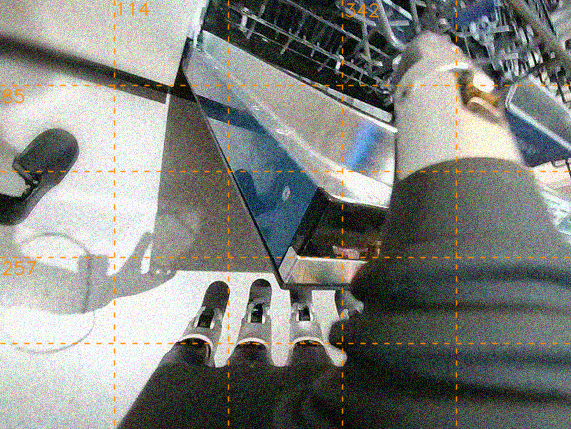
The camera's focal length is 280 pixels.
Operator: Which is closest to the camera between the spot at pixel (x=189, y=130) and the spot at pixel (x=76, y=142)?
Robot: The spot at pixel (x=76, y=142)
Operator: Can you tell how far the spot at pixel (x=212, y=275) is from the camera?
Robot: About 531 mm
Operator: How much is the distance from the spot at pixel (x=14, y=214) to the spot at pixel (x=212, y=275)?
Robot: About 307 mm
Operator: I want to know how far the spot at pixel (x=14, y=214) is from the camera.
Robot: About 386 mm
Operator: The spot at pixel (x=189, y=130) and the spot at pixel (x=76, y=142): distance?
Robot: About 187 mm
